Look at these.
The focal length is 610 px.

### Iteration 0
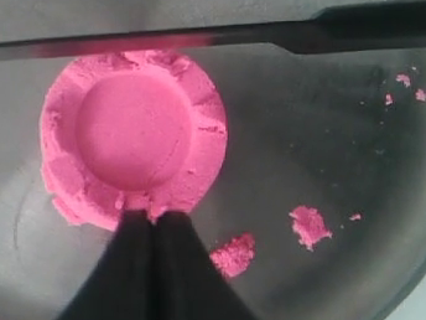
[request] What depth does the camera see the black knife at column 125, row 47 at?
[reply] about 19.8 cm
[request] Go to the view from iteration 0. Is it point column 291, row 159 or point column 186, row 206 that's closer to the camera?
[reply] point column 186, row 206

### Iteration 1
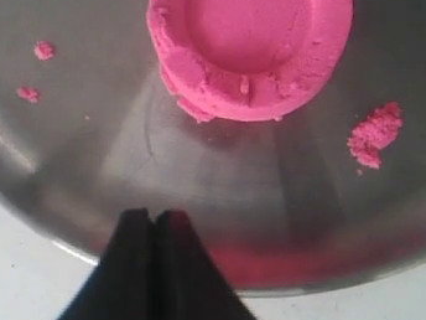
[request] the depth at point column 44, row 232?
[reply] about 20.7 cm
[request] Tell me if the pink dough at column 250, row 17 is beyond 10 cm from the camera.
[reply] yep
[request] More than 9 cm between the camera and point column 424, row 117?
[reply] yep
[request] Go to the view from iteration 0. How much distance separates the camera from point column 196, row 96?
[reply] about 19.9 cm
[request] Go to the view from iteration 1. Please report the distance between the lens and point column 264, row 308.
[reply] about 21.6 cm
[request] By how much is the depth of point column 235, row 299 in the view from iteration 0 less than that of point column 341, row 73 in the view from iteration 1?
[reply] 12.1 cm
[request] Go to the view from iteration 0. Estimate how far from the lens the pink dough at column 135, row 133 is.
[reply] about 19.7 cm
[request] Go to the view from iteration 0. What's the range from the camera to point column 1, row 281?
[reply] about 21.1 cm
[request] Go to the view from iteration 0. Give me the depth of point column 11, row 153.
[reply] about 21.7 cm
